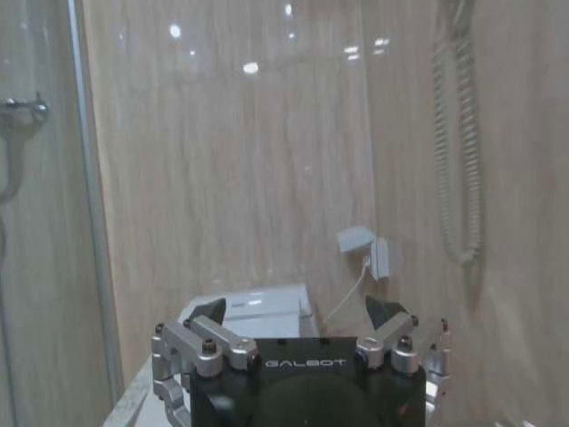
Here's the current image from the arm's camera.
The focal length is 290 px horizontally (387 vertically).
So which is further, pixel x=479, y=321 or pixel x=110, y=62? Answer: Pixel x=110, y=62, by depth.
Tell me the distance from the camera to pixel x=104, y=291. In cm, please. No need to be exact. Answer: 110 cm, roughly.
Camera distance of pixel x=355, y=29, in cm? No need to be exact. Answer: It's about 100 cm away.
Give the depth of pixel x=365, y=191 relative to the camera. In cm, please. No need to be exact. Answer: It's 103 cm away.
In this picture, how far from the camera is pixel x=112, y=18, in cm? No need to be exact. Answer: Roughly 106 cm from the viewpoint.
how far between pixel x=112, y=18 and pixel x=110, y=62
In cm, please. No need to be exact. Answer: It comes to 12 cm.
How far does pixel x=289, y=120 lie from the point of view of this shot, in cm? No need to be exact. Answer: The camera is 103 cm from pixel x=289, y=120.
